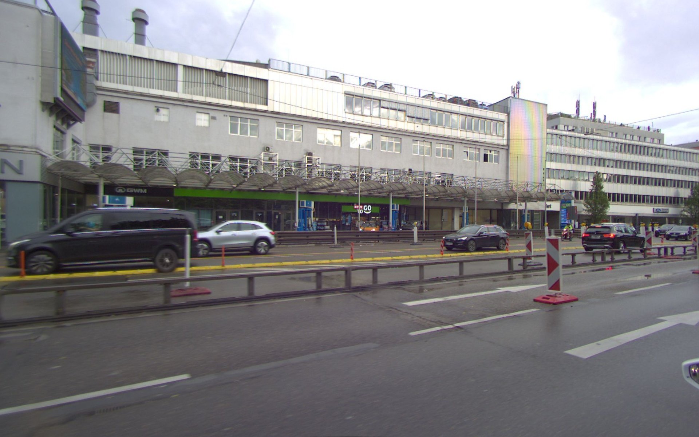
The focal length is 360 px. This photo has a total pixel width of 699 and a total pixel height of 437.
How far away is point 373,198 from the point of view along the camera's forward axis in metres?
42.8

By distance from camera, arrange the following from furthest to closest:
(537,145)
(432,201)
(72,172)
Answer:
1. (537,145)
2. (432,201)
3. (72,172)

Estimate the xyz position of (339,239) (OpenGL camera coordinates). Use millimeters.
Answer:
(-906, -1299, -26339)

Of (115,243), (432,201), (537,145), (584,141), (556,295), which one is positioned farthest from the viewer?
(584,141)

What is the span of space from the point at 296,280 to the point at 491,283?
190 inches

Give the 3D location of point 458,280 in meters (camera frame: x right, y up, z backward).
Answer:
(2.78, -1.49, -9.41)

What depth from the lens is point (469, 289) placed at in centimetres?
794

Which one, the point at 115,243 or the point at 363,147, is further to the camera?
the point at 363,147

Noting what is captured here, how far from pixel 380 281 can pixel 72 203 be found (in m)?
33.2

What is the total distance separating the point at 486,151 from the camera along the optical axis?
51.2 m

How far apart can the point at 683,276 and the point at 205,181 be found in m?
32.7

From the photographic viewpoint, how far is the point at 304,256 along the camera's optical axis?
49.2 ft

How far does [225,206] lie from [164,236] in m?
25.3

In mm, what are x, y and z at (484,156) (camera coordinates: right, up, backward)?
(22378, 10501, -60664)

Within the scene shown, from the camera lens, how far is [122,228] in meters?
11.2

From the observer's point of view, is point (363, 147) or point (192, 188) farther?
point (363, 147)

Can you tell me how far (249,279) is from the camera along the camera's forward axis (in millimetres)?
7188

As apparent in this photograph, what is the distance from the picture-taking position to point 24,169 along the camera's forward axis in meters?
20.8

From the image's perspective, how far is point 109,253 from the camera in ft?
36.5

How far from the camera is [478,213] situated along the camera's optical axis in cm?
5455

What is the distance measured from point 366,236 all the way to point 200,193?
58.8 feet

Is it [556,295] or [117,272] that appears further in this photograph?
[117,272]

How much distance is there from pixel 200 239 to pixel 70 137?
2366 cm
